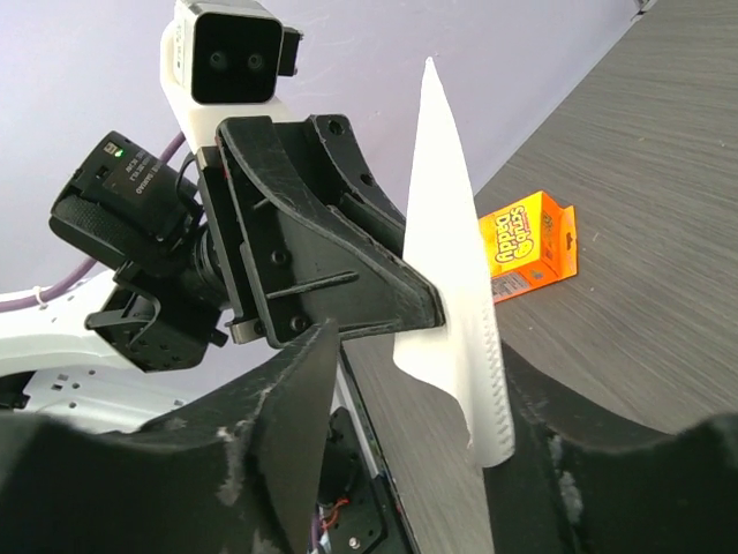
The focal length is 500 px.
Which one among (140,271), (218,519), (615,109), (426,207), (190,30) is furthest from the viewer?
(615,109)

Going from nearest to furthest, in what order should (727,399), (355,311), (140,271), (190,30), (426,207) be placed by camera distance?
(426,207) < (355,311) < (190,30) < (140,271) < (727,399)

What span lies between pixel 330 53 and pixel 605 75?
1.228ft

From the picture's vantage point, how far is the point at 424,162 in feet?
0.495

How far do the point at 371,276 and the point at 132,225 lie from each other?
0.516 ft

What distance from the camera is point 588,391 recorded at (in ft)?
1.363

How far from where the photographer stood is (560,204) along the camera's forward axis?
575mm

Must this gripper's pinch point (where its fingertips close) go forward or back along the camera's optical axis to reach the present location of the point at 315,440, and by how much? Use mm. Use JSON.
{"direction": "back", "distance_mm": 29}

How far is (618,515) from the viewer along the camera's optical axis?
0.051 metres

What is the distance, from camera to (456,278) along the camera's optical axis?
15.5 cm

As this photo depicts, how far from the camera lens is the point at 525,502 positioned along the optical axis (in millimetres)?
77

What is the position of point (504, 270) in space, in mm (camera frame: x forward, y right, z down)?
(520, 145, -7)

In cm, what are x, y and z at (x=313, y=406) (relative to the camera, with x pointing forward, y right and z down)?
(11.5, -1.2, 3.0)

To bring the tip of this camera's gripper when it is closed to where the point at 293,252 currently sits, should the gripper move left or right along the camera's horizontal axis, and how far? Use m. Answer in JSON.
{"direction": "left", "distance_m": 0.042}

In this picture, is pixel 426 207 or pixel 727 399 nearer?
pixel 426 207

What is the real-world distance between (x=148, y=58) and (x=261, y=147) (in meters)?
0.501

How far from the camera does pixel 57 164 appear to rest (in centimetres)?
63.6

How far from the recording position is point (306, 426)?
10.8 cm

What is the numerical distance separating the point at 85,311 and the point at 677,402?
430 mm

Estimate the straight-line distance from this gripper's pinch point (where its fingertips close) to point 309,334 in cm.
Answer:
3.0

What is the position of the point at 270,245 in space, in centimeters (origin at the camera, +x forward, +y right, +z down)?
(21.6, -4.1, -1.3)

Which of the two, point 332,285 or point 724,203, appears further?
point 724,203

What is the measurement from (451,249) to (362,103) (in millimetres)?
591

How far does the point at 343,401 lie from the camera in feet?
2.191

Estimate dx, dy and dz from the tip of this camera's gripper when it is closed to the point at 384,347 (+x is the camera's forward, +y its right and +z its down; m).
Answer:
(0.531, 0.013, 0.079)

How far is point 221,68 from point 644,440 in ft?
0.745

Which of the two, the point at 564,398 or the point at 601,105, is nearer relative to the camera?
the point at 564,398
